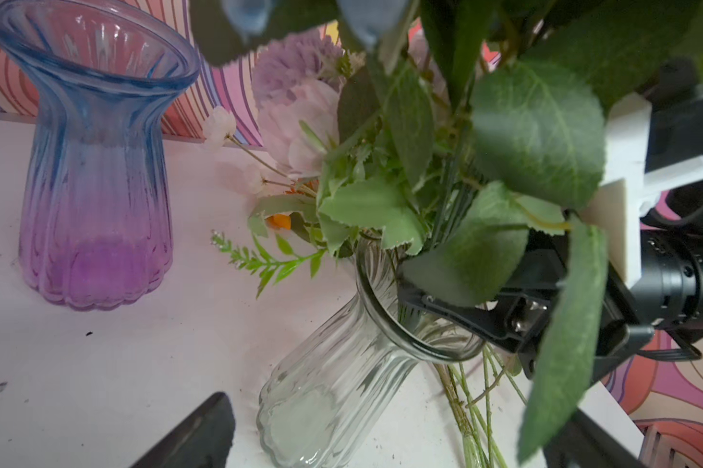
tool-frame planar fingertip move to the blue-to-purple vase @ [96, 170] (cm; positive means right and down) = -19, -2
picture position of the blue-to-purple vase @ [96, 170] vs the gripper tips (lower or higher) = higher
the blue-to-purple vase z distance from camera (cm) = 22
